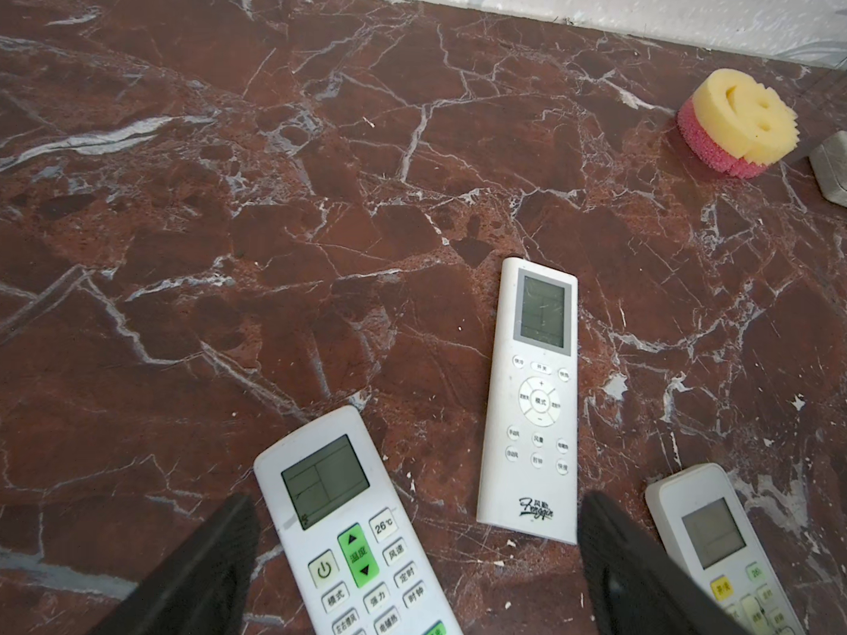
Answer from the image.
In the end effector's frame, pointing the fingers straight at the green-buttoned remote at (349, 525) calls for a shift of 3 centimeters left and 9 centimeters down.
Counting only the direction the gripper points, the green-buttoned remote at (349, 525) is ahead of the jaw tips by 6 centimeters.
